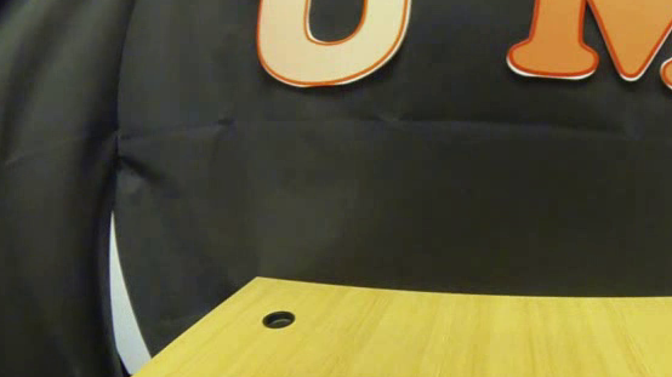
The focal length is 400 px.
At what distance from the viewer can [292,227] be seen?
29.23 inches

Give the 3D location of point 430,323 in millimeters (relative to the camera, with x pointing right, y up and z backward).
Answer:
(139, -243, -573)

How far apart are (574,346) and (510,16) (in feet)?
1.802

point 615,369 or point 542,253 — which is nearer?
point 615,369

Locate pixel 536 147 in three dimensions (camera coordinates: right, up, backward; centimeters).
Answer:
(28.2, 7.4, -50.3)

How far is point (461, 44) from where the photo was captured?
1.648 ft

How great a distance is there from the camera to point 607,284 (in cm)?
51.5

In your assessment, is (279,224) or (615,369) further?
(279,224)

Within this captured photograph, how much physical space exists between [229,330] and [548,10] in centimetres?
74.0

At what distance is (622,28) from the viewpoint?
0.385m

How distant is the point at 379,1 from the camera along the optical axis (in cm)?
53.2

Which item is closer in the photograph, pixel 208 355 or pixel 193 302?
pixel 208 355

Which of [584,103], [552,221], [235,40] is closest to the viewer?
[584,103]

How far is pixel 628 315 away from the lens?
1.503 feet

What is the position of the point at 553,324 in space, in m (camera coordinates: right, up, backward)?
(0.323, -0.241, -0.493)

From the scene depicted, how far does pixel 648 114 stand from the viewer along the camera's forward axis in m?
0.409

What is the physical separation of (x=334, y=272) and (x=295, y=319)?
143 mm

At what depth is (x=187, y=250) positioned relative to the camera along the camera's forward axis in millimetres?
754

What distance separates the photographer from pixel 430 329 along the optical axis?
0.553 metres

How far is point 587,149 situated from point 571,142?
0.090 ft

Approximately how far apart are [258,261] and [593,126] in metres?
0.691

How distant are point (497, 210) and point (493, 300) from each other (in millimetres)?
193

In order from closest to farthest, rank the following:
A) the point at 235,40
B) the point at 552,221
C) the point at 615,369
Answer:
the point at 615,369, the point at 552,221, the point at 235,40
